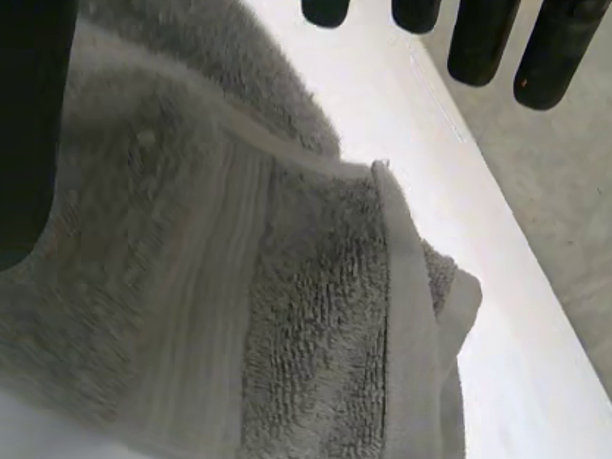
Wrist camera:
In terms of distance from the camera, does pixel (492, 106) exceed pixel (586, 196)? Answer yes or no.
yes
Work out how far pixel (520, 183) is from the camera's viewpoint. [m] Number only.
0.635
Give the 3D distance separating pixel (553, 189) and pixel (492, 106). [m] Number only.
0.129
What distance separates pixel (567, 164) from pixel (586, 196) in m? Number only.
0.042
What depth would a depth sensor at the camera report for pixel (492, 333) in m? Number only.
0.419
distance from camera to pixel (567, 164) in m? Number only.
0.604
